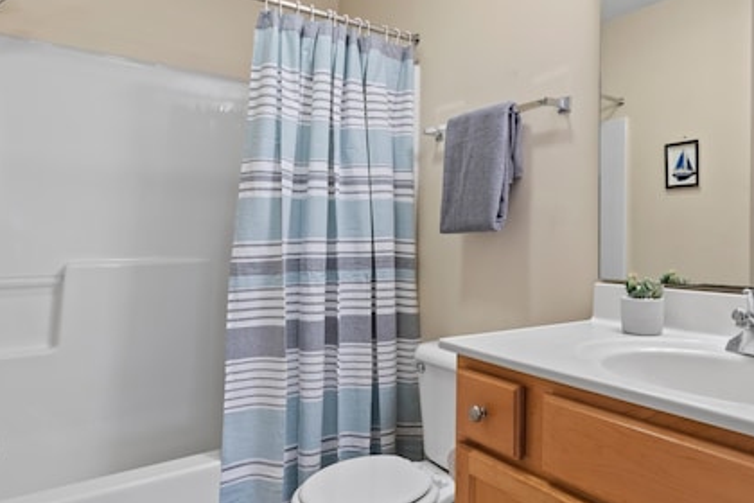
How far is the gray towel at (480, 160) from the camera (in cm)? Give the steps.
Endpoints: (485, 107), (479, 232)
Real size ≈ 38.1 cm
Size in pixels = √((485 − 479)² + (232 − 107)²) = 125 px
Focal length ≈ 520 px
Depth = focal length × real size ÷ size in pixels = 520 × 38.1 ÷ 125 = 158.5 cm
